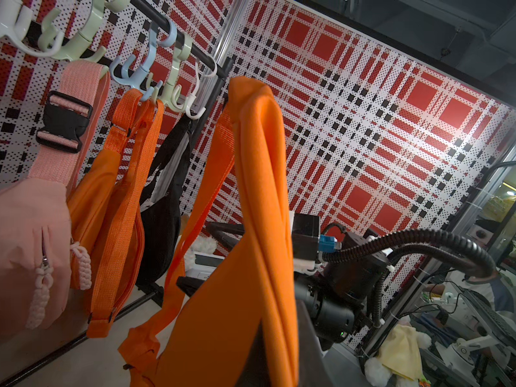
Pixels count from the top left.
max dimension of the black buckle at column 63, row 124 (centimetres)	6.7
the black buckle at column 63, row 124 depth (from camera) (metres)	0.281
